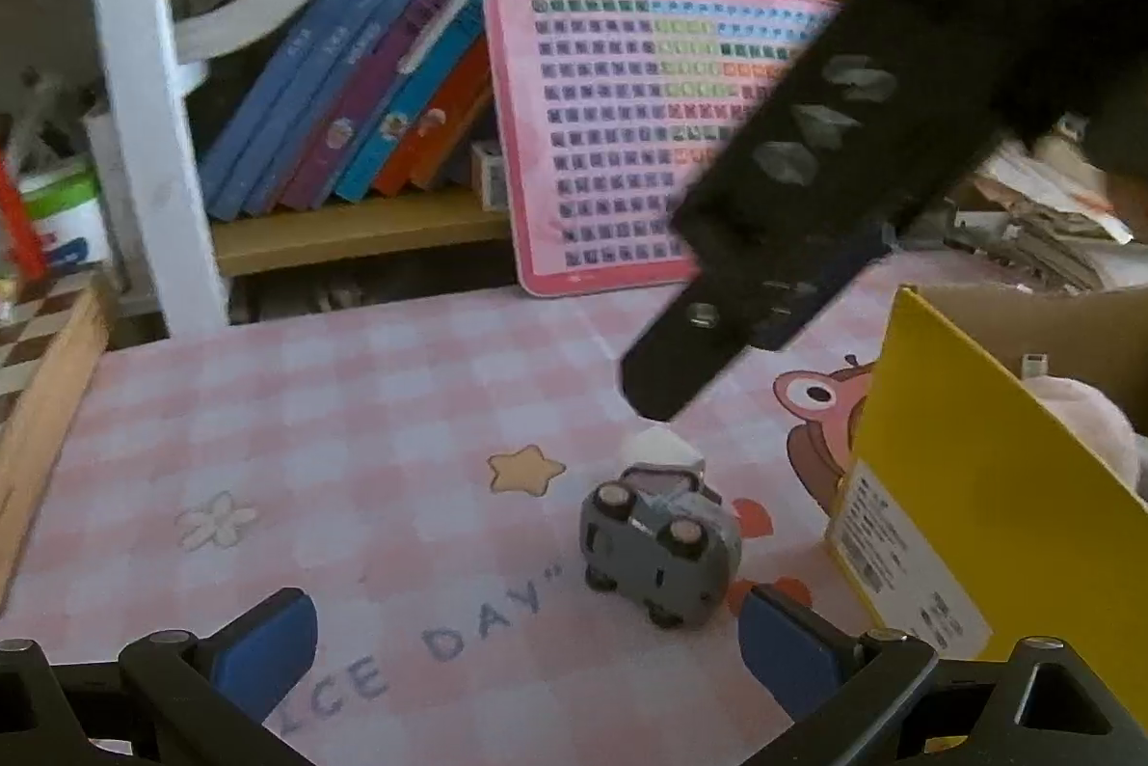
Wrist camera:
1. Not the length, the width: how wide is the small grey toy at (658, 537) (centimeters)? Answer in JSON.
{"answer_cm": 5.9}
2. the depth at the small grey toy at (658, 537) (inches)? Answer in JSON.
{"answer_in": 9.6}
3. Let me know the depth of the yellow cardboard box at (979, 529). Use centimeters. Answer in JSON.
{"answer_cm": 19.1}
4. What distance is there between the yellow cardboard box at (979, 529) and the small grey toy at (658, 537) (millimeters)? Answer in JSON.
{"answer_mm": 109}
